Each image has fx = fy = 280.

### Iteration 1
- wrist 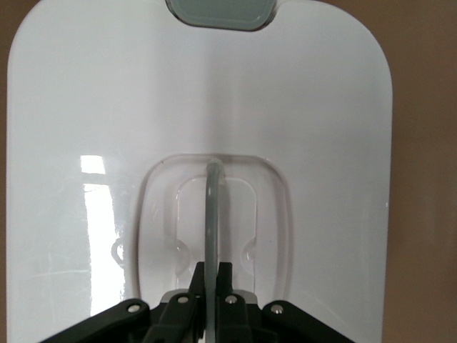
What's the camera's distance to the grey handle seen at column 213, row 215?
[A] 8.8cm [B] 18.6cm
B
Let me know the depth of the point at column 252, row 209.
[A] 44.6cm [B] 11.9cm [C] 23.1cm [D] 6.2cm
C

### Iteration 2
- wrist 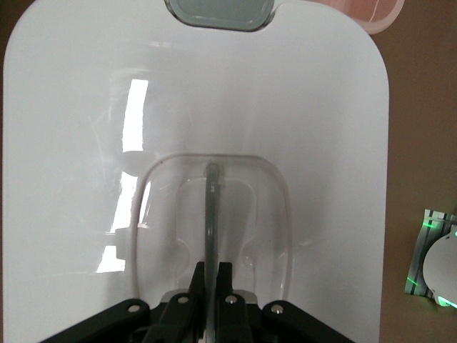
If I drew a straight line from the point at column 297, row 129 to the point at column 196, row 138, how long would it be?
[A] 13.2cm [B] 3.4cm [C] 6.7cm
C
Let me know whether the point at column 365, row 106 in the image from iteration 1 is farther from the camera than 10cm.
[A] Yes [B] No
A
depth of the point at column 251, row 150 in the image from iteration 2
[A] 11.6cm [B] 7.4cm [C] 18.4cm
C
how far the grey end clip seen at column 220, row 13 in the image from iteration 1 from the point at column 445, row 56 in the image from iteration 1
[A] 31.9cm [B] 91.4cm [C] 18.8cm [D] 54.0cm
A
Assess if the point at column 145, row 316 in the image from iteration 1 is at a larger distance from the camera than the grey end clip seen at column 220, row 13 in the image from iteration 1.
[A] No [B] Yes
A
